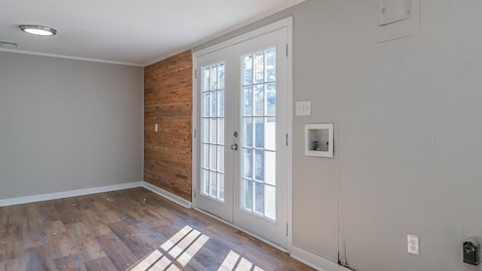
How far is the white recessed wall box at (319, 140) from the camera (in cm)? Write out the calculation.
Endpoints: (319, 123), (319, 157)
True span ≈ 28.5 cm
Span in the image = 157 - 123 = 34 px
Focal length ≈ 310 px
Depth = focal length · true span / span in the image = 310 · 28.5 / 34 = 259.9 cm
